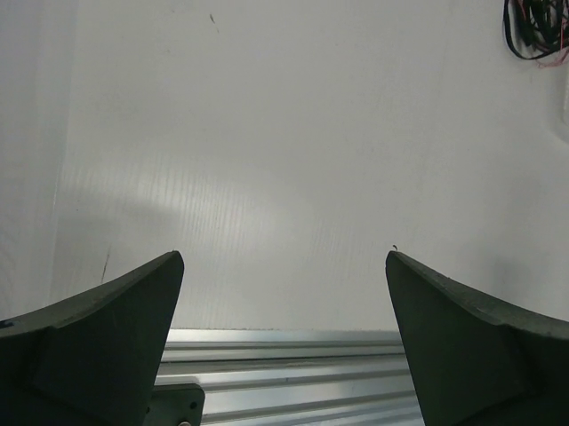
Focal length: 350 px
Which is nearest the camera out of point (21, 161) and point (549, 107)? Answer: Should be point (21, 161).
Report the depth value at point (422, 406). Measure in cm. Answer: Looks like 11cm.
How far does point (154, 177) lie from the point of view of this shot? Measure in cm. Answer: Somewhere near 29cm.
Of point (133, 319) and point (380, 212), which sits deeper in the scene? Answer: Farther: point (380, 212)
